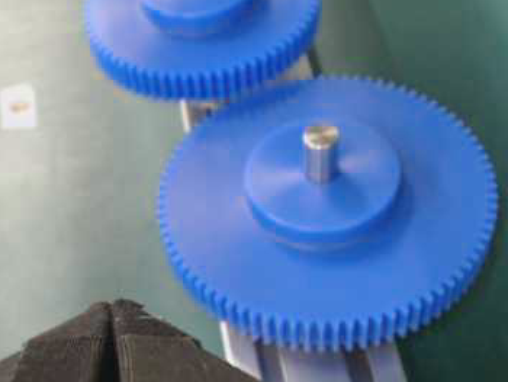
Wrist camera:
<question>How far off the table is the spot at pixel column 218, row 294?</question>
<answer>2.0 inches</answer>
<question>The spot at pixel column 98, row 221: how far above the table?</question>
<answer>0.0 inches</answer>
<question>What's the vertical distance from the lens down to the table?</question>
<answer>12.4 inches</answer>
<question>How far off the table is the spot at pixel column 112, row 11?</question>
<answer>2.5 inches</answer>
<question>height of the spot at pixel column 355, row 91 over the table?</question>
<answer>1.9 inches</answer>
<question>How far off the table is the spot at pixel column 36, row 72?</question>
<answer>0.0 inches</answer>
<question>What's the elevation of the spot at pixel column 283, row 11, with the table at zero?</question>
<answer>2.5 inches</answer>
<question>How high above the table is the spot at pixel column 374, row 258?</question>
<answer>1.9 inches</answer>
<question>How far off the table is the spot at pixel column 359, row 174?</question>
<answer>2.3 inches</answer>
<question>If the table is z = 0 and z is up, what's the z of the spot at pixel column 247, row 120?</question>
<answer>2.0 inches</answer>
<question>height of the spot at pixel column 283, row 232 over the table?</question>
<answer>2.2 inches</answer>
